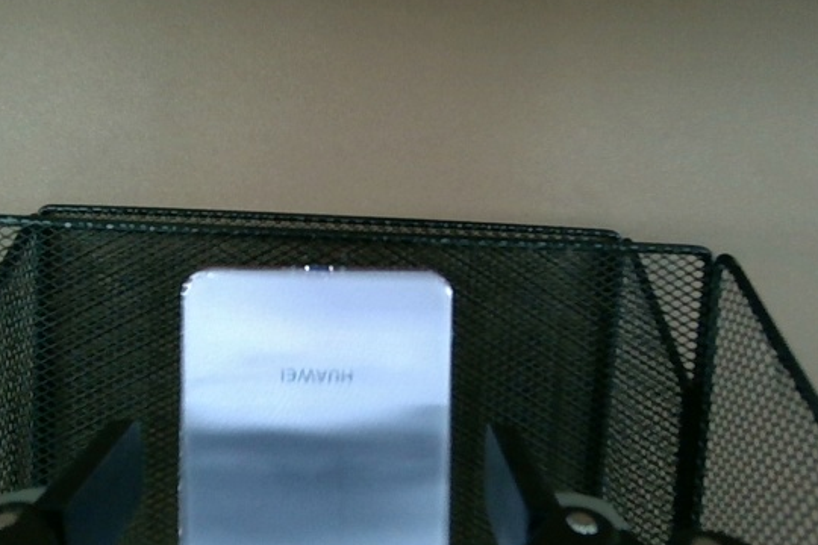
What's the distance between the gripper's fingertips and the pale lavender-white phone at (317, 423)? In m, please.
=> Distance is 0.013 m.
